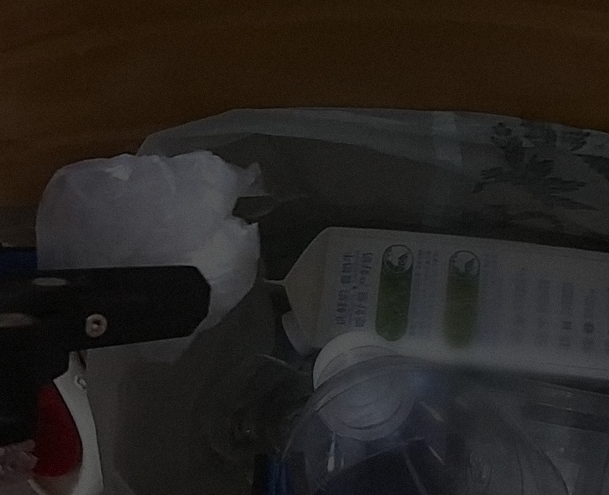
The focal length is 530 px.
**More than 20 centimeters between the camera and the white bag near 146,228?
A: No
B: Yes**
A

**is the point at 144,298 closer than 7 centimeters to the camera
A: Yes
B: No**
B

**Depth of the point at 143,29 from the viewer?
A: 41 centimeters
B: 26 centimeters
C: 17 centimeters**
C

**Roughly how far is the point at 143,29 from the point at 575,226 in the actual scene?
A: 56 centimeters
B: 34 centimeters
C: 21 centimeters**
C

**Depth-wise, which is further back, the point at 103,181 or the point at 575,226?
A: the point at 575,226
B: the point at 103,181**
A

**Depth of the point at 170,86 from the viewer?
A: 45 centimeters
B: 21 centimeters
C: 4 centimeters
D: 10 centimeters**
B

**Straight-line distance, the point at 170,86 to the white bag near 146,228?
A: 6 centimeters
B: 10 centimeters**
B

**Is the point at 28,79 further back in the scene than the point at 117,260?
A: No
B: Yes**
B

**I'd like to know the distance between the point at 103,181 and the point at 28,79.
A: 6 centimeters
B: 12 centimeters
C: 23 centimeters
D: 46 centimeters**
B

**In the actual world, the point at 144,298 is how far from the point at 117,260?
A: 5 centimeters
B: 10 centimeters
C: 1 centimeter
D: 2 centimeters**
D

